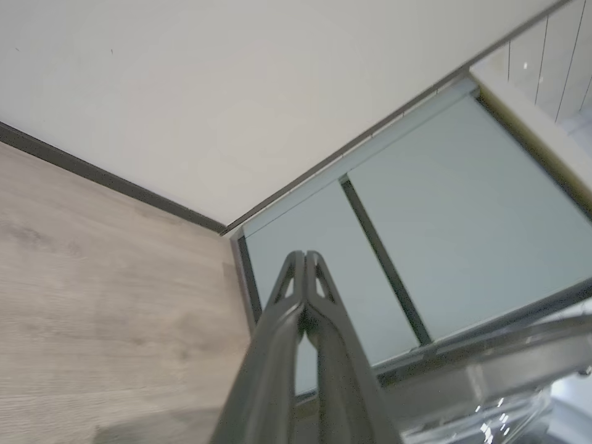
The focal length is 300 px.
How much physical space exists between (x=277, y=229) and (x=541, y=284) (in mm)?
640

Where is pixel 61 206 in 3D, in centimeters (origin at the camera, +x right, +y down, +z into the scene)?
(-51.2, -3.3, 66.0)

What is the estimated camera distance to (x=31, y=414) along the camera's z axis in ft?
1.425

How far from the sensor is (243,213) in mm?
1014

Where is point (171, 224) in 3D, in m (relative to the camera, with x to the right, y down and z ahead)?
(-0.371, 0.009, 0.905)

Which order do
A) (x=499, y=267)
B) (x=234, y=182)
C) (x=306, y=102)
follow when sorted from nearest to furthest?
1. (x=499, y=267)
2. (x=306, y=102)
3. (x=234, y=182)

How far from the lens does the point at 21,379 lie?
451mm

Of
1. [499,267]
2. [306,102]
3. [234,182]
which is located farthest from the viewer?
[234,182]

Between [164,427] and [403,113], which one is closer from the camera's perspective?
[164,427]

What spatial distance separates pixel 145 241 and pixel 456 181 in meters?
0.776

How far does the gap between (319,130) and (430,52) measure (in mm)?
314

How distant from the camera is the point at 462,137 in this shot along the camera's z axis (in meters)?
0.673

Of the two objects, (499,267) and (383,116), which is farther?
(383,116)

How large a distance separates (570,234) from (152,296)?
87.8 centimetres

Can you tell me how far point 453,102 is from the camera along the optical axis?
70.2 centimetres

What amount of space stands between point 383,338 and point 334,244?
0.825ft

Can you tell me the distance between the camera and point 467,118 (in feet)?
2.222

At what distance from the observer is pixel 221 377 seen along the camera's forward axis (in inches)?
29.61

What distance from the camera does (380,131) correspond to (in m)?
0.803

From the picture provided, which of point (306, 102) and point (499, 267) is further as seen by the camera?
point (306, 102)

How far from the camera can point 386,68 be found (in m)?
0.676

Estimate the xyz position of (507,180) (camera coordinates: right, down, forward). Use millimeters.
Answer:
(436, -86, 600)

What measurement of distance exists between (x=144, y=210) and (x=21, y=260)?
33.4 cm
